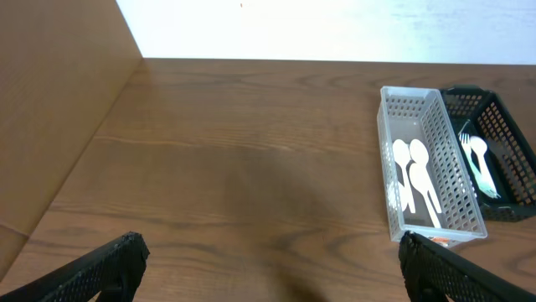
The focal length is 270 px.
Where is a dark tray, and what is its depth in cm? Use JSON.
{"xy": [481, 117], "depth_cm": 62.4}
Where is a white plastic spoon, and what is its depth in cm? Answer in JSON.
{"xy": [417, 149], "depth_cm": 59.3}
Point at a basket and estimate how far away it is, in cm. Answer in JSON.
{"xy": [412, 113], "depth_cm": 65.2}
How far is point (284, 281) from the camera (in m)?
0.47
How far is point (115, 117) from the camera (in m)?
0.73
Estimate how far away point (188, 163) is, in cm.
63.0
